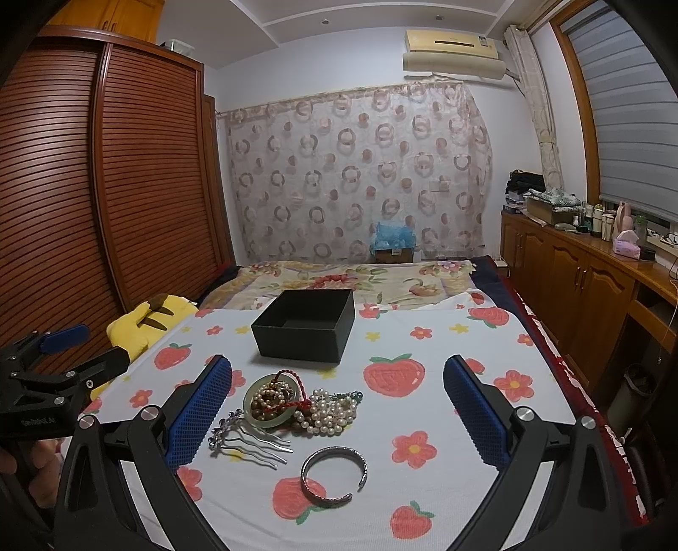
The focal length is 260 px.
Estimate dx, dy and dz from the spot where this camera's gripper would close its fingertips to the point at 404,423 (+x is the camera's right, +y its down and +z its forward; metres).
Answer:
(0.070, 0.111, 0.116)

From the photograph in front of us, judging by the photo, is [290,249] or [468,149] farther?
[290,249]

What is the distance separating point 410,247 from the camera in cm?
203.8

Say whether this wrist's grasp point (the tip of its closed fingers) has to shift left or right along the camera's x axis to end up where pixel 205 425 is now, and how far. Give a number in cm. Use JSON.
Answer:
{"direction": "left", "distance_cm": 5.3}

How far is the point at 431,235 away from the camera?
2.119 meters

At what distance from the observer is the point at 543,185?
147.7cm

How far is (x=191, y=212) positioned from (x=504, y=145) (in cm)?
241.6

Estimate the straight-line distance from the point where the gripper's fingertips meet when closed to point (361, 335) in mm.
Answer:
289

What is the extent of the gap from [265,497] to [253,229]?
244.4 centimetres

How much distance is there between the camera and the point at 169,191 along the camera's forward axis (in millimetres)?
1000

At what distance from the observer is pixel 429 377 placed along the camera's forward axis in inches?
11.95

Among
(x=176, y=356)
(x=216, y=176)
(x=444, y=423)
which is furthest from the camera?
(x=216, y=176)

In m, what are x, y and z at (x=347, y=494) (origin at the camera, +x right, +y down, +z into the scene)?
(0.008, 0.179, 0.171)

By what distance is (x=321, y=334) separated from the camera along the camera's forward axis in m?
0.340

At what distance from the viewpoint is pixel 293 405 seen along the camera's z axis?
0.822 ft

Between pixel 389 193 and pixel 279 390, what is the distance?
2.070 m

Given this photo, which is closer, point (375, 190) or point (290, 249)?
point (375, 190)

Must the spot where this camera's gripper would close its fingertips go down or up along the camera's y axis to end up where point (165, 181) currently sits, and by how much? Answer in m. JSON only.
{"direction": "up", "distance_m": 0.528}

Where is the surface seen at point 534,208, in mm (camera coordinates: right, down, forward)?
(1368, -538, 1370)

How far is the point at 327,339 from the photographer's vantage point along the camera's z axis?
342mm

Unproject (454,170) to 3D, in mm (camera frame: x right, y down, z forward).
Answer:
(963, -959, 1859)

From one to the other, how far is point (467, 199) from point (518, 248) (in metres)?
0.590

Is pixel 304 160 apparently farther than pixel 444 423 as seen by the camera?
Yes

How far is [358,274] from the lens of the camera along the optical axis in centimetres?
144.8

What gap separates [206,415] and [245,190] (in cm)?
249.3

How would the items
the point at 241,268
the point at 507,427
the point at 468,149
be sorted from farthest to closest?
the point at 468,149, the point at 241,268, the point at 507,427

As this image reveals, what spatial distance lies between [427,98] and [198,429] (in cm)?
239.8
